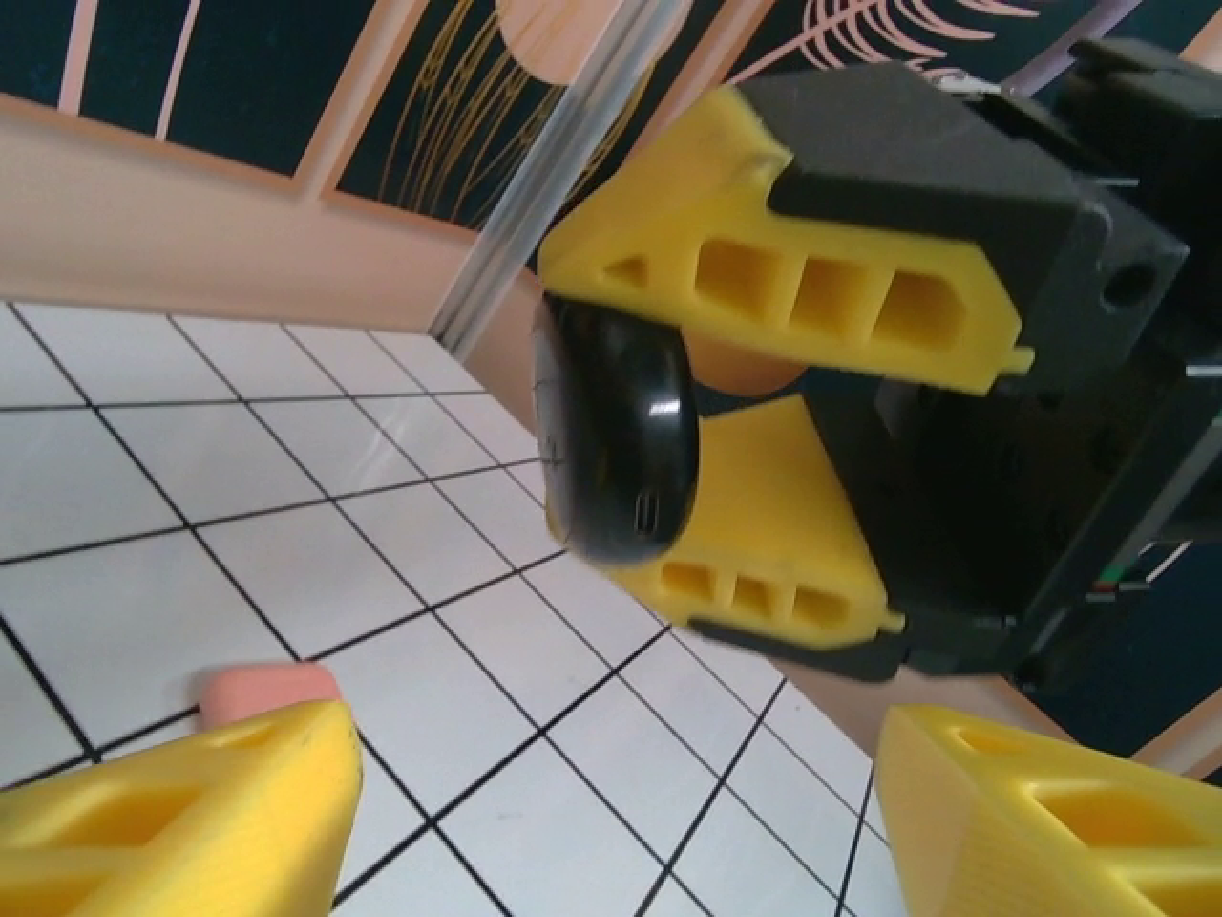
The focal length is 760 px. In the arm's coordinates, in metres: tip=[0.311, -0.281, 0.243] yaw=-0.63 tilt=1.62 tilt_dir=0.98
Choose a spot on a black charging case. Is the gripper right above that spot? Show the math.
Black charging case: pixel (615, 436)
Where the gripper would land: below the image
Offset right in the image ~ -0.019 m
Offset up in the image ~ 0.019 m
Image right, in the arm's axes = (cos(yaw), sin(yaw)) = (cos(-0.63), sin(-0.63)) = (0.808, -0.589)
Image up, in the arm's axes = (-sin(yaw), cos(yaw)) = (0.589, 0.808)
Move = offset right * image right + offset up * image up = -0.019 * (0.808, -0.589) + 0.019 * (0.589, 0.808) = (-0.004, 0.027) m
Goal = tip + move = (0.311, -0.281) + (-0.004, 0.027) = (0.307, -0.254) m
Length of the move = sqrt((-0.004)**2 + 0.027**2) = 0.027 m
Lined up (within 0.02 m)? 0.027 >= 0.02, so no
